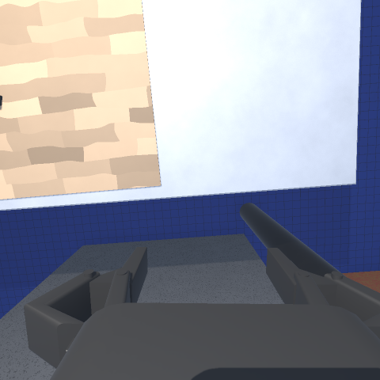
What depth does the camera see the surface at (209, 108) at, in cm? 33.3 cm
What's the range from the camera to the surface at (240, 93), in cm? 33.0 cm
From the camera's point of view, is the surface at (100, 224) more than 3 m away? no
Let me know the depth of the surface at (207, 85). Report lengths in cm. 32.8 cm
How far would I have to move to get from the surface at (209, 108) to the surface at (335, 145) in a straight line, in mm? 181 mm
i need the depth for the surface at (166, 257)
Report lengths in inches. 39.7 in
